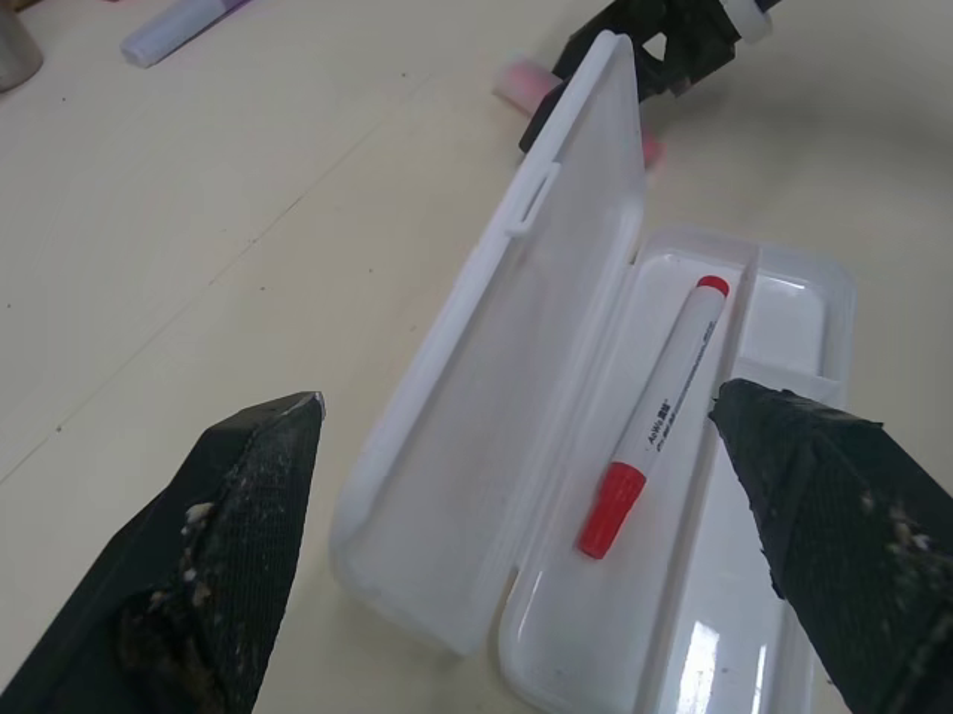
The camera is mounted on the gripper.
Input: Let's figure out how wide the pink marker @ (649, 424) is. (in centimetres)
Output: 1.4
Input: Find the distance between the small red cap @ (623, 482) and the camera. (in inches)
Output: 7.9
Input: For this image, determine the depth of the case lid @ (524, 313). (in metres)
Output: 0.180
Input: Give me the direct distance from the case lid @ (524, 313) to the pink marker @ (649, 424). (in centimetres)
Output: 6.9
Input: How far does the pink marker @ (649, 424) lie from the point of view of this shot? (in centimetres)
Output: 21.3
